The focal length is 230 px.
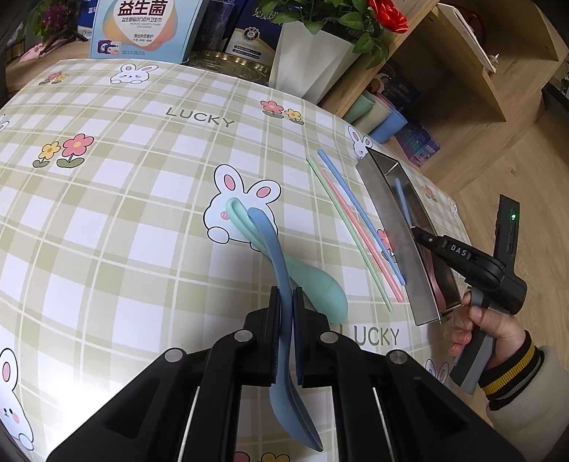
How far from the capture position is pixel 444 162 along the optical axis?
563 millimetres

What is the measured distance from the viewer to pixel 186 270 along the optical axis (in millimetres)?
157

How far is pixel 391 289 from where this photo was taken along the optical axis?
249mm

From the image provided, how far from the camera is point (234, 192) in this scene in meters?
0.216

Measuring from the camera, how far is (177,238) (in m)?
0.166

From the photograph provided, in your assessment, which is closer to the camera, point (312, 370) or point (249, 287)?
point (312, 370)

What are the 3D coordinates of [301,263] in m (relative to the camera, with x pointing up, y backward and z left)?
(-0.030, -0.207, -0.016)

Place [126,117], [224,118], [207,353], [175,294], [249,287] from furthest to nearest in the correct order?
1. [224,118]
2. [126,117]
3. [249,287]
4. [175,294]
5. [207,353]

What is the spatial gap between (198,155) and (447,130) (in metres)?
0.755

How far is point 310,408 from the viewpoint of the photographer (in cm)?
13.9

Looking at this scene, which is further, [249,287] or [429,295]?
[429,295]

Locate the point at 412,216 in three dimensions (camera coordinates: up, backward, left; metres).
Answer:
(0.026, -0.341, -0.218)

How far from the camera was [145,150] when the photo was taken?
191 millimetres

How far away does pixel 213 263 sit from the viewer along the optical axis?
0.171 meters

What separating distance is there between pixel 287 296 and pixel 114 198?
6.49 inches

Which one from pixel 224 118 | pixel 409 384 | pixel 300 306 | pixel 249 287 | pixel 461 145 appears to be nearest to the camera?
pixel 409 384

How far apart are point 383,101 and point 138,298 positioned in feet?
2.192

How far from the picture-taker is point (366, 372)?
58mm

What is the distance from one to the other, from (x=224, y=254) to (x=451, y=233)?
562 millimetres

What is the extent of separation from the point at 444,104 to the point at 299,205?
754 mm

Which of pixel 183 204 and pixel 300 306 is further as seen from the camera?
pixel 183 204

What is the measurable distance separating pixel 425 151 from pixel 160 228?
0.749 metres

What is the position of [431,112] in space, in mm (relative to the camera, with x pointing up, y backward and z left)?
(434, -611, -535)
